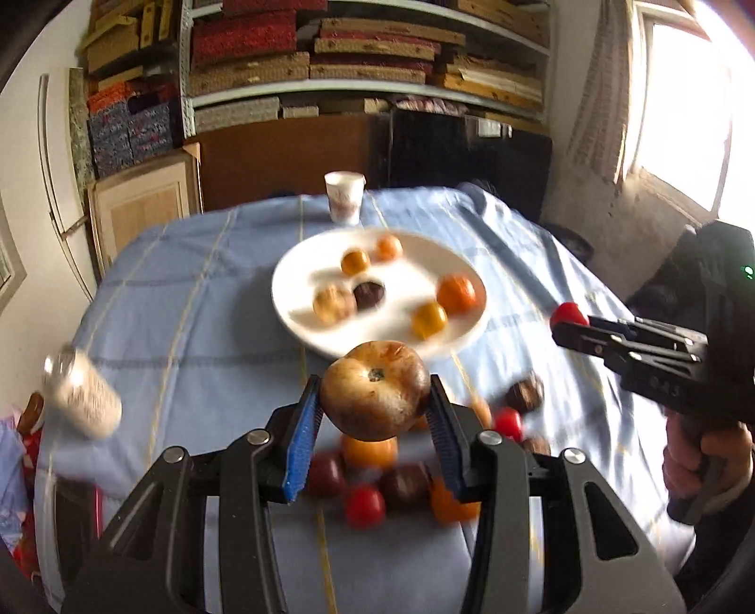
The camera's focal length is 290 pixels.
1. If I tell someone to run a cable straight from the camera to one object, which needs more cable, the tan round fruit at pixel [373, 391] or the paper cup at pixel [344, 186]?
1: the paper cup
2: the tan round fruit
1
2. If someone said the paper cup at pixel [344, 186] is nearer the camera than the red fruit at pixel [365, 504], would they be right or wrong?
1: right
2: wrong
2
